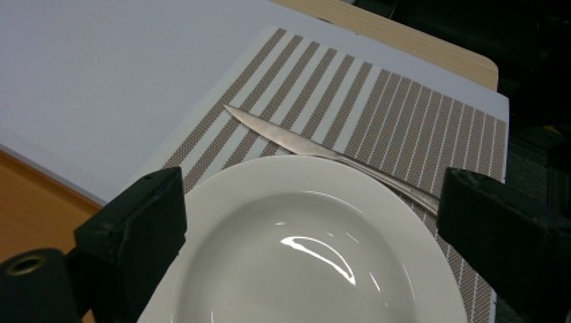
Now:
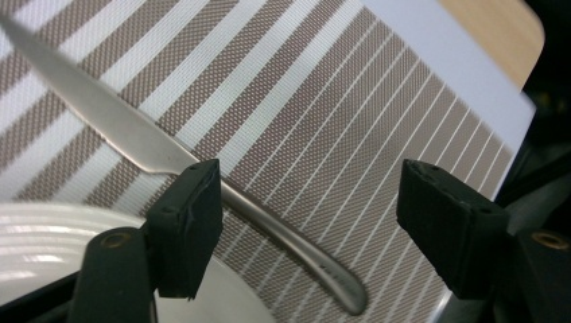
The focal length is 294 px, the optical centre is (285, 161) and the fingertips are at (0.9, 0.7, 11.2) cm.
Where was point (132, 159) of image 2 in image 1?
[295, 151]
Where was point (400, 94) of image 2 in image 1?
[419, 104]
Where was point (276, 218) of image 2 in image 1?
[378, 171]
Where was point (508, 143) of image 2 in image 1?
[499, 118]
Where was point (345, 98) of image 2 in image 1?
[389, 110]
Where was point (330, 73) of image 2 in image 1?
[377, 100]
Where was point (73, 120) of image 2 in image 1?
[262, 140]
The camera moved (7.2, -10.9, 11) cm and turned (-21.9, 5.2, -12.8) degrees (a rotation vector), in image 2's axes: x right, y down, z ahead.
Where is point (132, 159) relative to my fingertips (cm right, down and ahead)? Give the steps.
In image 1: (295, 151)
Lens distortion: small
With the camera's turn undone = (295, 151) rotated by (21.9, -5.2, 12.8) degrees = (283, 32)
Shift in x = 283 − 132 = 151 px
Pixels from centre = 283 − 285 = -2 px
Depth = (focal length × move right − pixels from centre × move ahead) ÷ shift = (294 × 7.2 − (-2) × 11) ÷ 151 = (2116.8 − (-22)) ÷ 151 = 2138.8 ÷ 151 = 14.2 cm
Right of the camera = (x − centre x) × depth ÷ focal length = (132 − 285) × 14.2 ÷ 294 = -7.4 cm
Down from the camera = (y − centre y) × depth ÷ focal length = (159 − 161) × 14.2 ÷ 294 = -0.1 cm
Offset = (right, down, depth) − fingertips = (-7.4, -0.1, 14.2) − (0.9, 0.7, 11.2) = (-8.3, -0.8, 3.0) cm
If I closed now, would that point be between the fingertips? no
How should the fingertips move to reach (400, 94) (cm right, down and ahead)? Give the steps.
In image 1: (419, 104)
Lens distortion: small
With the camera's turn undone = (419, 104) rotated by (21.9, -5.2, 12.8) degrees = (427, 12)
Shift in y = 12 − 94 = -82 px
Pixels from centre = 12 − 161 = -149 px
Depth = (focal length × move down − pixels from centre × move ahead) ÷ shift = (294 × (-10.9) − (-149) × 11) ÷ (-82) = (-3204.6 − (-1639)) ÷ (-82) = -1565.6 ÷ (-82) = 19.1 cm
Right of the camera = (x − centre x) × depth ÷ focal length = (400 − 285) × 19.1 ÷ 294 = 7.5 cm
Down from the camera = (y − centre y) × depth ÷ focal length = (94 − 161) × 19.1 ÷ 294 = -4.4 cm
Offset = (right, down, depth) − fingertips = (7.5, -4.4, 19.1) − (0.9, 0.7, 11.2) = (6.6, -5.1, 7.9) cm
If I closed now, would that point be between the fingertips? no
